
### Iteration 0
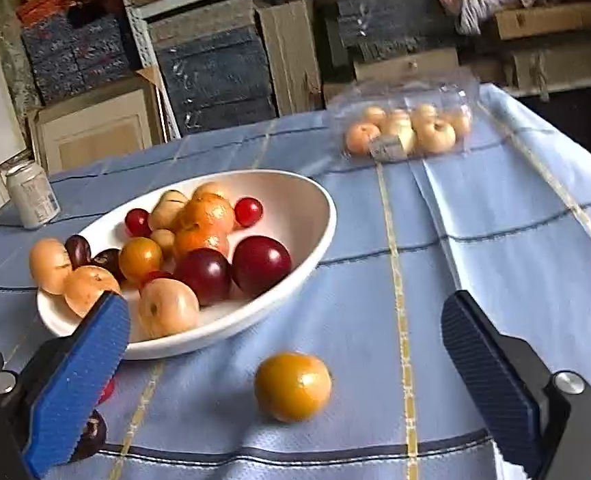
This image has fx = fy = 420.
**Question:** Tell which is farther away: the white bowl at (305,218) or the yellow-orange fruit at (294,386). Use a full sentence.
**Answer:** Between the white bowl at (305,218) and the yellow-orange fruit at (294,386), the one lying at greater depth is the white bowl.

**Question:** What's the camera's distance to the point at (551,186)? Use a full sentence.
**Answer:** The point at (551,186) sits 322 mm from the camera.

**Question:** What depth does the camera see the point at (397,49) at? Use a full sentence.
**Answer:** In camera coordinates, the point at (397,49) has a depth of 1227 mm.

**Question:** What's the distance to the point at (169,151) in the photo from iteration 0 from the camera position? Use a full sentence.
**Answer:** The distance between the lens and the point at (169,151) in the photo from iteration 0 is 678 mm.

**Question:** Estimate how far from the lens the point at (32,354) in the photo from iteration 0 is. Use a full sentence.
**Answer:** Relative to the camera, the point at (32,354) in the photo from iteration 0 sits at a depth of 294 mm.


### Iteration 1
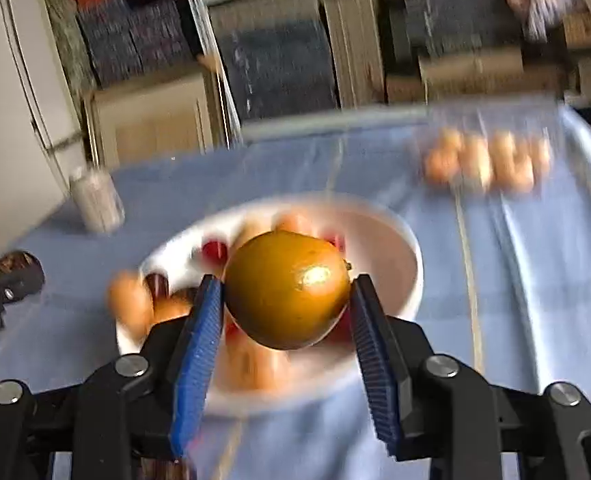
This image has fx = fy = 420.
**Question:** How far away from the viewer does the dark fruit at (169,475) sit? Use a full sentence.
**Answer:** The camera sees the dark fruit at (169,475) at a depth of 219 mm.

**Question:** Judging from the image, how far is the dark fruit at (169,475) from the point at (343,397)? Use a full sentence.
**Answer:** The real-world distance between the dark fruit at (169,475) and the point at (343,397) is approximately 125 mm.

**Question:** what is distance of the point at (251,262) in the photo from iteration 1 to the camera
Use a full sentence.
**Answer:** From the lens, the point at (251,262) in the photo from iteration 1 is about 122 mm away.

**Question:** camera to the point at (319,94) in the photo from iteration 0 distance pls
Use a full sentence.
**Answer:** The z-distance from the camera to the point at (319,94) in the photo from iteration 0 is 1393 mm.

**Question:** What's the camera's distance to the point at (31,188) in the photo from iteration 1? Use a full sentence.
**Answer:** In camera coordinates, the point at (31,188) in the photo from iteration 1 has a depth of 1390 mm.

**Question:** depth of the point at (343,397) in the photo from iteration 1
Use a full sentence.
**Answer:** The estimated depth of the point at (343,397) in the photo from iteration 1 from the camera is 272 mm.

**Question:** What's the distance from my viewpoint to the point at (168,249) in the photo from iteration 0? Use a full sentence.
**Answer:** Looking through the camera, the point at (168,249) in the photo from iteration 0 is about 348 mm away.

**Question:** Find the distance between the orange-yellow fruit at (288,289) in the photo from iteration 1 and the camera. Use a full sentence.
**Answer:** The distance from the camera to the orange-yellow fruit at (288,289) in the photo from iteration 1 is 117 mm.

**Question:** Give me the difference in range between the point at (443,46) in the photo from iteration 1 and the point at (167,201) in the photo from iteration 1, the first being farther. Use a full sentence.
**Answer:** The depth of the point at (443,46) in the photo from iteration 1 exceeds that of the point at (167,201) in the photo from iteration 1 by 556 mm.

